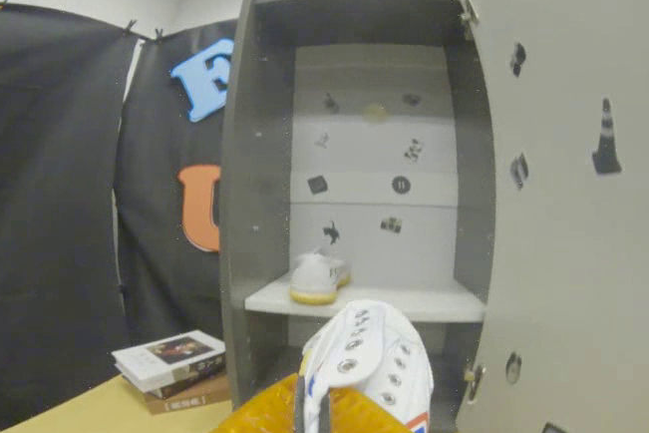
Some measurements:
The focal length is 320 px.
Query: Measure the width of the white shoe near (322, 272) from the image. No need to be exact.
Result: Around 3 in.
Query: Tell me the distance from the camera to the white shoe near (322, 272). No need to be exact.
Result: Around 17 in.
